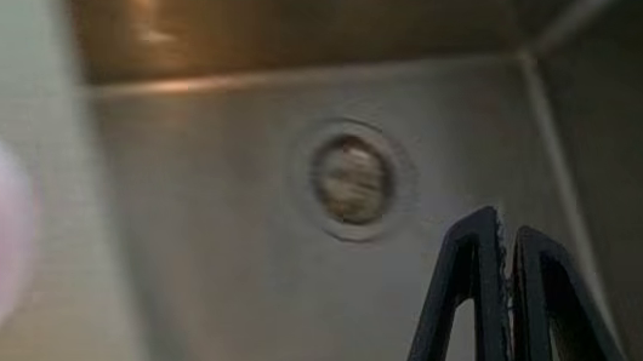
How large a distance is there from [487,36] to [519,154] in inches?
4.84

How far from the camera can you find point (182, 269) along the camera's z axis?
643 mm

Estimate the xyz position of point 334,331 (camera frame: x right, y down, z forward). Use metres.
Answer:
(0.012, 0.130, 0.669)

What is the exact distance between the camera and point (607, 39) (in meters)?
0.749

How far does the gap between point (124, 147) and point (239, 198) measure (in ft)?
0.327

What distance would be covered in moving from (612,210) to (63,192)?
21.36 inches

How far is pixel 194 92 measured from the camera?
0.706 m

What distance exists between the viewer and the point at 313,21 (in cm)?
66.0

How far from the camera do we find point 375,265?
70.2 cm

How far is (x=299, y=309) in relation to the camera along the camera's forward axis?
0.665m

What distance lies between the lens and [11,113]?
16.73 inches

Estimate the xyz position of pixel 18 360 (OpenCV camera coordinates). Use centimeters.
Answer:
(-14.2, 8.6, 38.5)

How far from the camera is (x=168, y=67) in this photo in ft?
2.196

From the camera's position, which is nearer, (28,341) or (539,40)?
(28,341)

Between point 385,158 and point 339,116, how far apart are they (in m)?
0.057

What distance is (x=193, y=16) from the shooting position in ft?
1.988

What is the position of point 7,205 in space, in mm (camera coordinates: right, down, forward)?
(-137, 12, 369)

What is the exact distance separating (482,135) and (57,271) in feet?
1.621

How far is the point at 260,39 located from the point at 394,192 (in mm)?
185

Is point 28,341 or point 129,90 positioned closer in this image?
point 28,341
